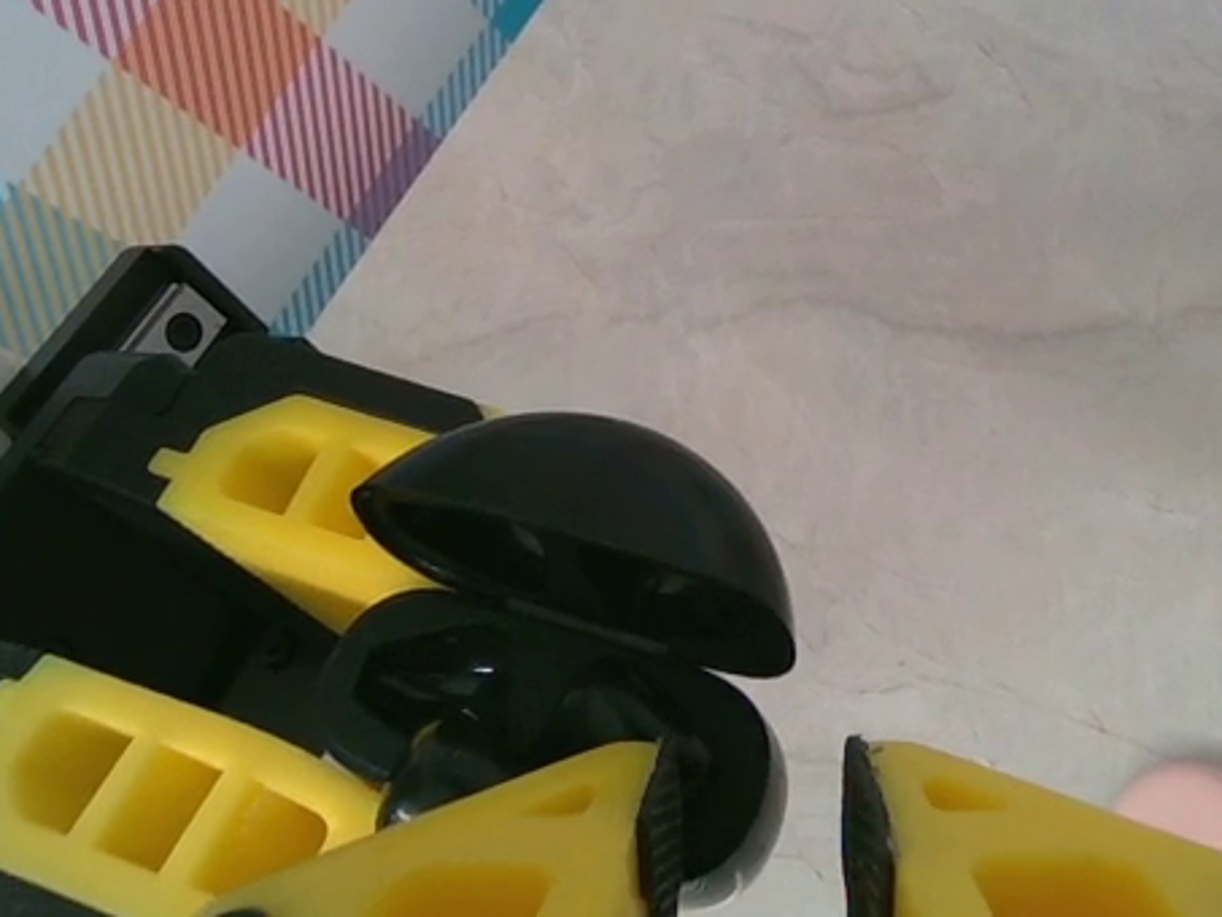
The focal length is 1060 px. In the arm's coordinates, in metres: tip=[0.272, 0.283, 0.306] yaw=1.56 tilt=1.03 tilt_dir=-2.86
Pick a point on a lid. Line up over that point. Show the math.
Lid: at (581, 516)
Going straight down, the gripper lands at: (779, 803)
Gap right in the image ≈ -0.010 m
Gap up in the image ≈ 0.023 m
Image right, in the arm's axes = (cos(yaw), sin(yaw)) = (cos(1.56), sin(1.56)) = (0.011, 1.000)
Image up, in the arm's axes = (-sin(yaw), cos(yaw)) = (-1.000, 0.011)
Move = gap right × image right + gap up × image up = -0.010 × (0.011, 1.000) + 0.023 × (-1.000, 0.011) = (-0.023, -0.010) m
Target = tip + move = (0.272, 0.283) + (-0.023, -0.010) = (0.249, 0.273) m
Distance to move = √((-0.023)² + (-0.010)²) = 0.025 m
Lined up to begin with (within 0.02 m)? 0.025 ≥ 0.02, so no
